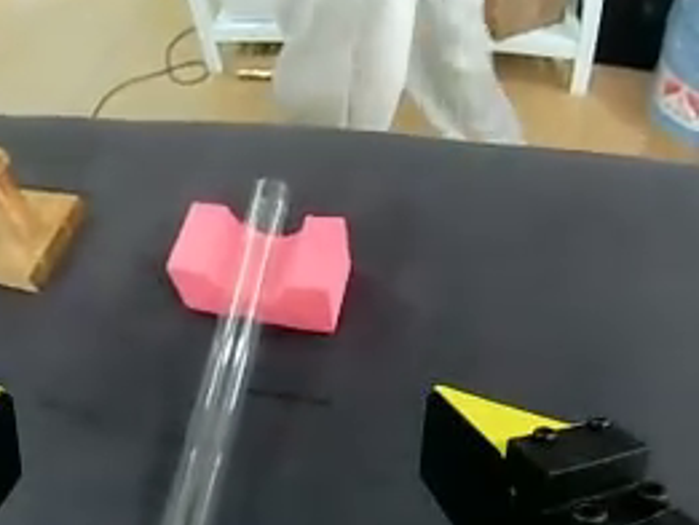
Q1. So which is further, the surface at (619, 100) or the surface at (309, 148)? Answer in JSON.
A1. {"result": "surface at (619, 100)"}

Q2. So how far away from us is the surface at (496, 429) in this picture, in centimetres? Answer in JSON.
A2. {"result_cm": 9.0}

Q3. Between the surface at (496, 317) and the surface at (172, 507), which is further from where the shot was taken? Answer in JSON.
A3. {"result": "surface at (496, 317)"}

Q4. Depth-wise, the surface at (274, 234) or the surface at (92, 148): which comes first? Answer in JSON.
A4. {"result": "surface at (274, 234)"}

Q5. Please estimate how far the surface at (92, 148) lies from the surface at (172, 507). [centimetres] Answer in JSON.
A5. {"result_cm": 26.4}

